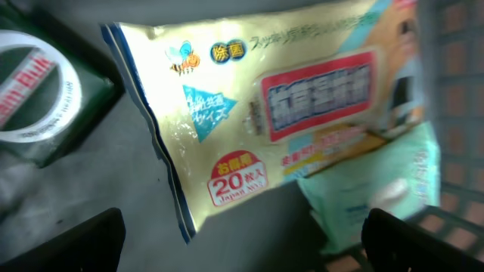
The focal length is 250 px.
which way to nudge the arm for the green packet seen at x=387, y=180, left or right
Should be right.
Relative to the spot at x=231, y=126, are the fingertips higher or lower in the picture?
The fingertips are lower in the picture.
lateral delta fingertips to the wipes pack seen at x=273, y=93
About 1.9 centimeters to the right, I think.
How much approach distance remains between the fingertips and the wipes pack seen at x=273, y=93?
8.2 centimeters ahead.
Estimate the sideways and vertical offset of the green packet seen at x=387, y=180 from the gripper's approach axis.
It's 11.6 centimeters to the right and 4.6 centimeters down.
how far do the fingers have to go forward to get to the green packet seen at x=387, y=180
9.0 centimeters from the fingertips.
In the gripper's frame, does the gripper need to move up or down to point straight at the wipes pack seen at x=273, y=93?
To aim directly at the wipes pack seen at x=273, y=93, the end effector must shift, in its own frame, up.
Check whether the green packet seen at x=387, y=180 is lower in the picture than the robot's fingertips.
No.
